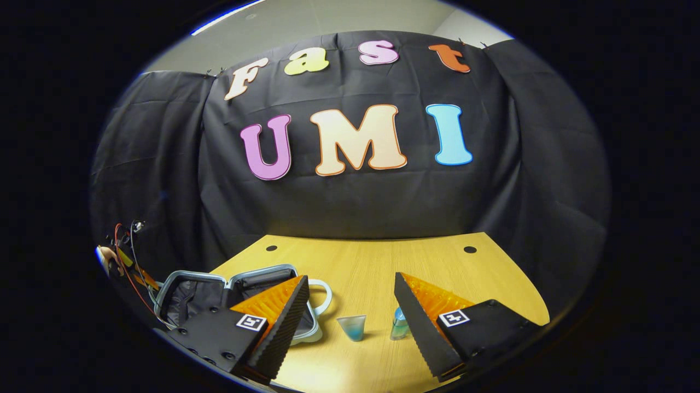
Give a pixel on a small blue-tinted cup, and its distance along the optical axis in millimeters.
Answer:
(353,327), 221 millimeters

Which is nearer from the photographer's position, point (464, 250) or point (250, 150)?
point (464, 250)

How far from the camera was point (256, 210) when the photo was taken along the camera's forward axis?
78.7 centimetres

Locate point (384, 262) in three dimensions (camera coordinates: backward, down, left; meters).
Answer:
(-0.573, 0.234, -0.119)

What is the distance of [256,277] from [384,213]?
529 mm

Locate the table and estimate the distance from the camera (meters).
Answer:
[372, 262], 0.581 meters

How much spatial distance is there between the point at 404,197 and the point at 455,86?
687 mm

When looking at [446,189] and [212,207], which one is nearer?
[446,189]

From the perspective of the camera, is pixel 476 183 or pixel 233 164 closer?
pixel 476 183

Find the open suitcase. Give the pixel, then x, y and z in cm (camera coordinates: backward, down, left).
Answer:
(240, 284), at (-39.3, 27.0, 32.0)

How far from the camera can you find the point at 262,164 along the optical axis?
27.36 inches

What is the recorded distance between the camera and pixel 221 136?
72.8 centimetres

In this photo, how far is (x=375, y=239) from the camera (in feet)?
2.426

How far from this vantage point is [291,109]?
2.144 ft

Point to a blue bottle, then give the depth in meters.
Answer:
(399, 327), 0.213 meters

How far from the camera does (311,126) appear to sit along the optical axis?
65.6 centimetres

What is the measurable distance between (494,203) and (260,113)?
1.237m

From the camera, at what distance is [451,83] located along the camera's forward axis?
1.802 feet

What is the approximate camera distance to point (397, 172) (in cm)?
65.0

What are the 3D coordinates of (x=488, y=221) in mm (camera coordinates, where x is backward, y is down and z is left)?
(-659, 104, -674)

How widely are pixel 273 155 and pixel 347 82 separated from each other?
1.654 feet
